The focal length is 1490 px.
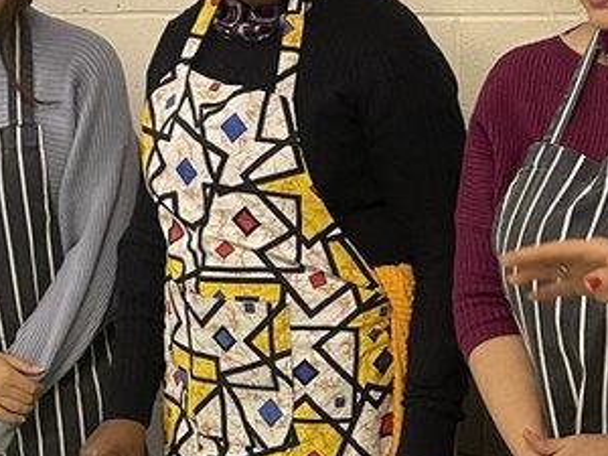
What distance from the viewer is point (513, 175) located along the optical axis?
179 centimetres

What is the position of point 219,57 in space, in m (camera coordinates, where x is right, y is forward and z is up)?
(-0.11, 2.05, 0.23)

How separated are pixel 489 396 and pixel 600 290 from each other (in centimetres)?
39

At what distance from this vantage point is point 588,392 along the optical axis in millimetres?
1715

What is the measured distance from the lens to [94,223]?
2199 millimetres

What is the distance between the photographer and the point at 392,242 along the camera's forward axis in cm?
200

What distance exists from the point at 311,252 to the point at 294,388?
0.61 feet

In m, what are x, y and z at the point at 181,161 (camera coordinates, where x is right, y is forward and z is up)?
(-0.17, 2.05, 0.09)

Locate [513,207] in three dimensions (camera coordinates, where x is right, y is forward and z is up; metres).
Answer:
(0.25, 1.74, 0.02)

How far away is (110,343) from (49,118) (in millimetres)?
342

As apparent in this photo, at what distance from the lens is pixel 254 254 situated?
2008 mm

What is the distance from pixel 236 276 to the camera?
2022 millimetres

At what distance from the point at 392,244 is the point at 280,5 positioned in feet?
1.16

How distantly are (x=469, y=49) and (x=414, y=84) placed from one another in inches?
17.1

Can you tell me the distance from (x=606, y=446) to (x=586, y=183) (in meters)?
0.30

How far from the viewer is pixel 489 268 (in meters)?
1.80

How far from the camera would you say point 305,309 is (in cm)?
200

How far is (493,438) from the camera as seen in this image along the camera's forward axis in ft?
8.09
